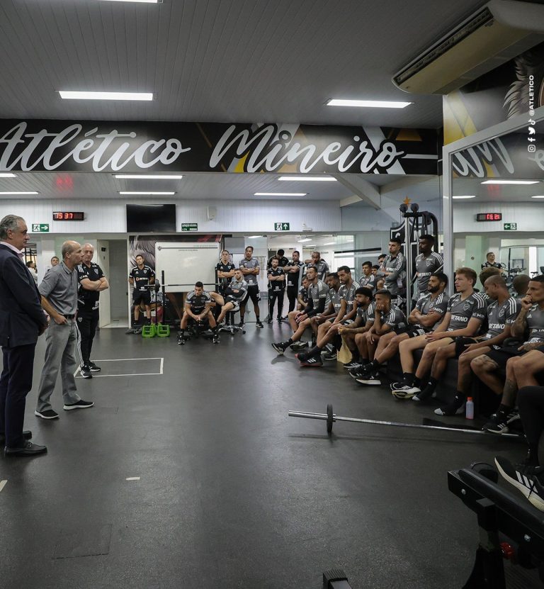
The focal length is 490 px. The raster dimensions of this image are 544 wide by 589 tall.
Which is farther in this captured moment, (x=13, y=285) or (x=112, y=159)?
(x=112, y=159)

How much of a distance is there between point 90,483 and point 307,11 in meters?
3.44

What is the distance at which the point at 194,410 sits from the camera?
170 inches

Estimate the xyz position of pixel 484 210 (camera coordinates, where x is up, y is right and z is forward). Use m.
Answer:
(0.94, 2.38, 5.51)

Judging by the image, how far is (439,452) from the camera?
318 centimetres

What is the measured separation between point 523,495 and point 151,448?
2.26 meters

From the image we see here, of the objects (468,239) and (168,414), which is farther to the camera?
(468,239)

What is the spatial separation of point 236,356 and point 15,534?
5.01 meters

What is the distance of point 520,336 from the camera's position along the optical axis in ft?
12.5

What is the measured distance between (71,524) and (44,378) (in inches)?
75.7

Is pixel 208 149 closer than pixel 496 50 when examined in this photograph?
No

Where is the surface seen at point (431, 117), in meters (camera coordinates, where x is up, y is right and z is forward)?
(2.16, 1.94, 6.02)

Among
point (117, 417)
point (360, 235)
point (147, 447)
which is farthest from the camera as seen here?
point (360, 235)

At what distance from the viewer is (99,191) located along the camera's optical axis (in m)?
10.4

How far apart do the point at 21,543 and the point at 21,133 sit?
15.9 feet

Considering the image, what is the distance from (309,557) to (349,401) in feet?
8.60

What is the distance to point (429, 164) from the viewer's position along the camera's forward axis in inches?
254

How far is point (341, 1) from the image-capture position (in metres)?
3.43

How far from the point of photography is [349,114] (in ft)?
19.2

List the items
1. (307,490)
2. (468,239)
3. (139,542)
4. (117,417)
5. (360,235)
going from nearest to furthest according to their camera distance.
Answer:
1. (139,542)
2. (307,490)
3. (117,417)
4. (468,239)
5. (360,235)

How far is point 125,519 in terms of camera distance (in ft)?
7.72

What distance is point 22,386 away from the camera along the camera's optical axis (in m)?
3.13

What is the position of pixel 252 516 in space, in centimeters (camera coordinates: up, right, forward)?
(-107, -9, 237)
